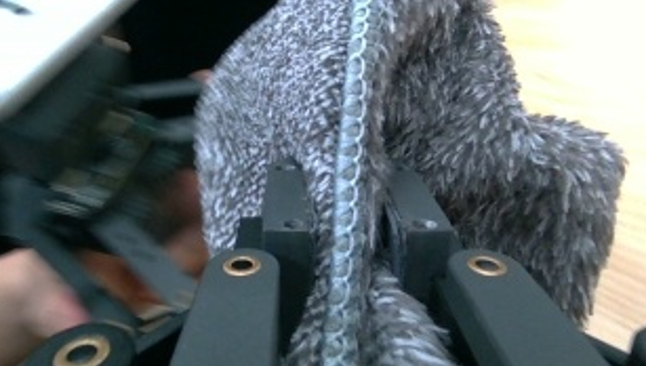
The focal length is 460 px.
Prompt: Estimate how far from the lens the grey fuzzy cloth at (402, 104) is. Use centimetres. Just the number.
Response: 9.8

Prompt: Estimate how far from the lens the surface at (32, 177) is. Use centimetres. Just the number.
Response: 15.4

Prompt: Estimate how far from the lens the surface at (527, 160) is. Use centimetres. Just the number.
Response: 10.5

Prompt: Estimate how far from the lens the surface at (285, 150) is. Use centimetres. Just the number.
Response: 9.7

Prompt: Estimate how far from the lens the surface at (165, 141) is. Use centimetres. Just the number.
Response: 16.9

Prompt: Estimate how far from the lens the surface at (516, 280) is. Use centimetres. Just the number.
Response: 6.9

